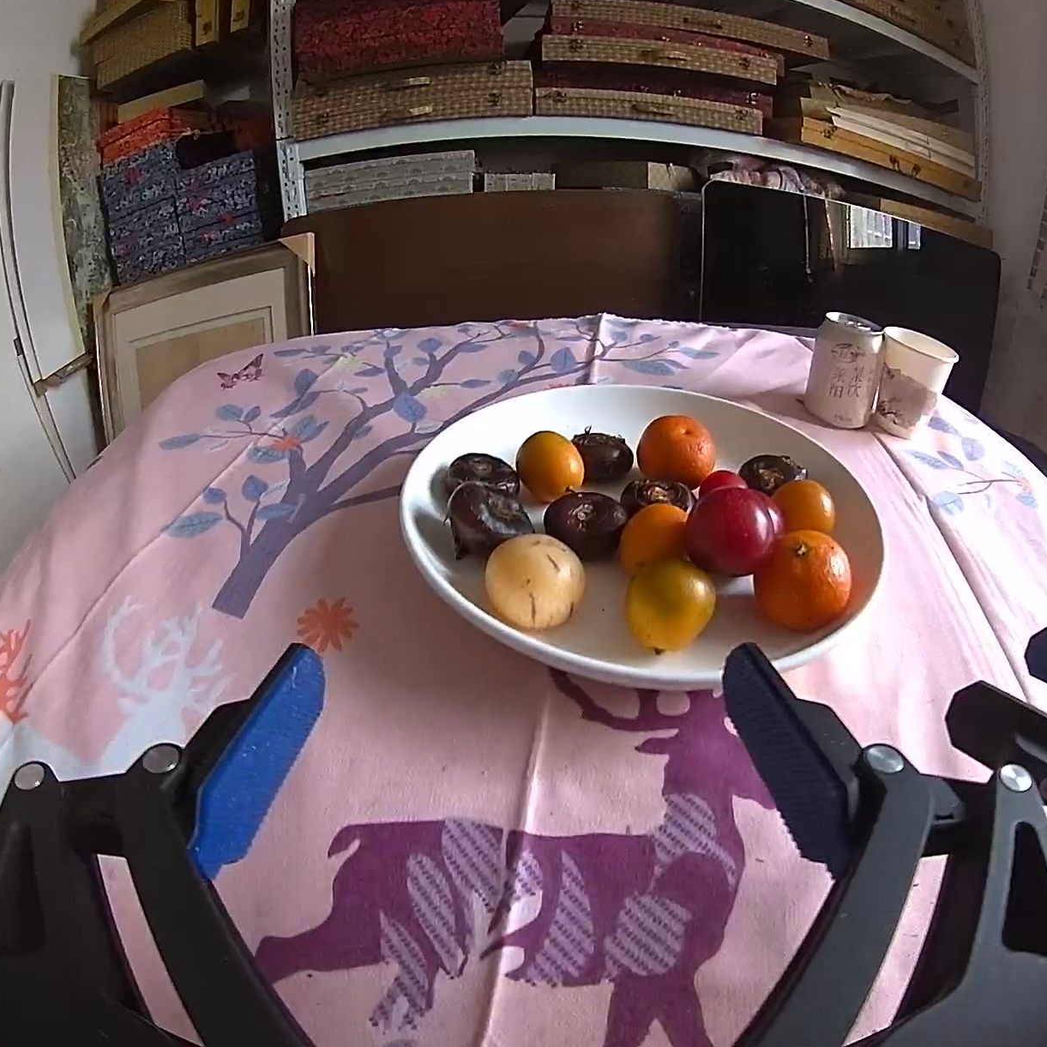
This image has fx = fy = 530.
Operator: Stitching this image onto the right end of a panorama, would the paper cup sit nearer the stitch line than the far edge?
Robot: no
Operator: If this photo were cropped to just its right half, would most of the white plate at (755, 433) survive the crop?
Robot: yes
Operator: Considering only the paper cup and the pale yellow fruit at (536, 576), is the pale yellow fruit at (536, 576) in the foreground or the background?
Robot: the foreground
Operator: In a horizontally flipped copy of this photo, which side of the pale yellow fruit at (536, 576) would the paper cup be on: left or right?
Robot: left
Operator: In a top-to-bottom list of what's in the photo, would the pale yellow fruit at (536, 576) be placed after the paper cup?
Robot: yes
Operator: Judging sizes from this photo as if everything were the same distance away, would you underestimate or overestimate the size of the paper cup relative to the pale yellow fruit at (536, 576)?
Robot: underestimate
